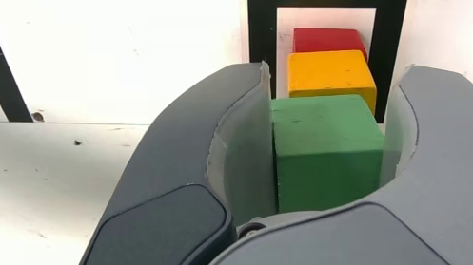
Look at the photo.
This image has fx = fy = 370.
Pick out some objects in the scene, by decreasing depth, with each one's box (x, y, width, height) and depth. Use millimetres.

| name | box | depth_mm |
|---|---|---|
| red block | [293, 28, 74, 32] | 222 |
| yellow block | [288, 50, 89, 63] | 180 |

